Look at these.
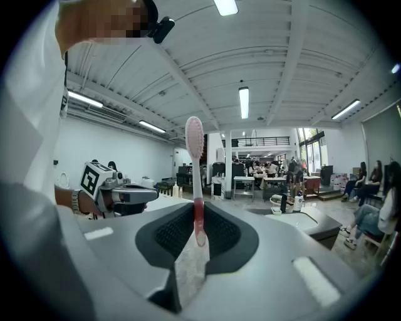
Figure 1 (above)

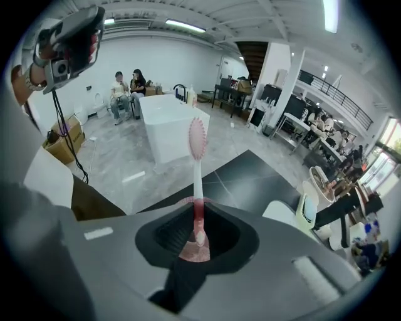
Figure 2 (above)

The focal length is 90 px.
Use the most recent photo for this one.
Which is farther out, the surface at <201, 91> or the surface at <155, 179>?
surface at <201, 91>
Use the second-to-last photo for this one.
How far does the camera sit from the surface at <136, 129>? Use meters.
3.62
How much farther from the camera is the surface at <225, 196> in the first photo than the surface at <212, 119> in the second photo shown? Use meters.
0.73
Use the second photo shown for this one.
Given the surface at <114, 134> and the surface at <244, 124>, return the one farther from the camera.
surface at <244, 124>
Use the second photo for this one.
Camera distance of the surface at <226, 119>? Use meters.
2.66
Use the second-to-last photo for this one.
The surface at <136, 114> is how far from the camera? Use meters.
2.77
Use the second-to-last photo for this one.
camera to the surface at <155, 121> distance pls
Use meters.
3.45
